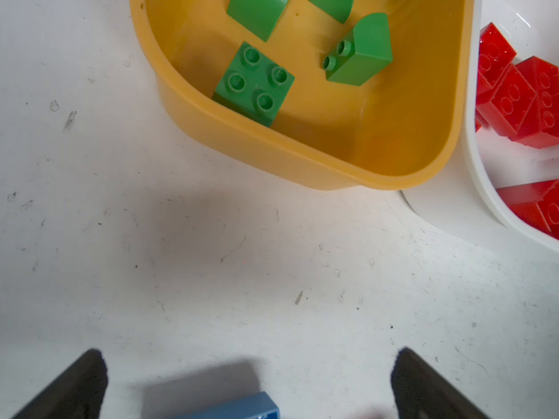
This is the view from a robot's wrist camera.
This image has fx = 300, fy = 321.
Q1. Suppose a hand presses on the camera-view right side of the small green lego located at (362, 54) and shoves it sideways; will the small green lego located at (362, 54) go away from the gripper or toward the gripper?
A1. Toward the gripper.

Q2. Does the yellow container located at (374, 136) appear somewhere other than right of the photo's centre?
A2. No.

